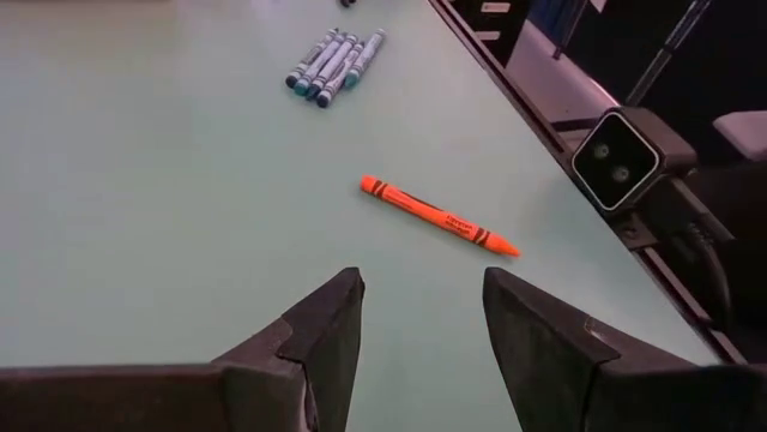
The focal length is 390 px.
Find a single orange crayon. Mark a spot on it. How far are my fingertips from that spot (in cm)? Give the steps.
Where the fingertips would meet: at (422, 288), depth ≈ 11.0 cm
Single orange crayon: at (438, 217), depth ≈ 20.7 cm
Forward = object depth - fingertip depth = 20.7 - 11.0 = 9.7 cm
Right of the fingertips ≈ 1.7 cm
Down from the fingertips ≈ -2.1 cm
Total distance = √(forward² + right² + down²) = √(9.7² + 1.7² + (-2.1)²) = 10.1 cm
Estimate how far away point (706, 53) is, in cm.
133.4
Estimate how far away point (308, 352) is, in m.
0.06
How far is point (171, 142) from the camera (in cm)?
22.3
